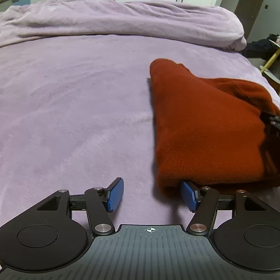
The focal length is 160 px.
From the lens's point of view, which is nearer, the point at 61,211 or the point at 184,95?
the point at 61,211

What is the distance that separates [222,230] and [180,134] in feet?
0.37

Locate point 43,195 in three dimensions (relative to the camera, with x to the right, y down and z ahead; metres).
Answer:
(-0.113, 0.063, 0.153)

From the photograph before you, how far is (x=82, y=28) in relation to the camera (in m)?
0.50

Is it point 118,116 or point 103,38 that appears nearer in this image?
point 118,116

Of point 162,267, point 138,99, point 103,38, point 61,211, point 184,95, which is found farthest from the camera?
point 103,38

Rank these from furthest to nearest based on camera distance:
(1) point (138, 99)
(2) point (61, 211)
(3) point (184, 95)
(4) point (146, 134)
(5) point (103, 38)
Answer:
(5) point (103, 38)
(1) point (138, 99)
(4) point (146, 134)
(3) point (184, 95)
(2) point (61, 211)

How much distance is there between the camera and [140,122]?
243mm

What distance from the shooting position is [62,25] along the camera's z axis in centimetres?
49.2

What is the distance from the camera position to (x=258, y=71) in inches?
21.42

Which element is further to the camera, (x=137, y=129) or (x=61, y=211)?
(x=137, y=129)

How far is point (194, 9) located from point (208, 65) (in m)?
0.51

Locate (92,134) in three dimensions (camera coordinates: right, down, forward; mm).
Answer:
(-66, -8, 220)

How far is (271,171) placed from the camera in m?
0.15

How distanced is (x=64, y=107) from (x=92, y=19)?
0.50 meters

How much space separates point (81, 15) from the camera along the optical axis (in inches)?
19.88

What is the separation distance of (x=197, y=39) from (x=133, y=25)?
278mm

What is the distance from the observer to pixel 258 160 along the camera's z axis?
152 millimetres

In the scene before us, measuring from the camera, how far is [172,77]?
227 mm

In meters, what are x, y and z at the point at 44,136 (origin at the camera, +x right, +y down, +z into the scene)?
(-0.139, -0.005, 0.206)

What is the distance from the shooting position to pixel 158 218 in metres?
0.15

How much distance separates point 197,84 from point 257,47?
7.355 feet

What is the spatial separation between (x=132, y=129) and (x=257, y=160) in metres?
0.17
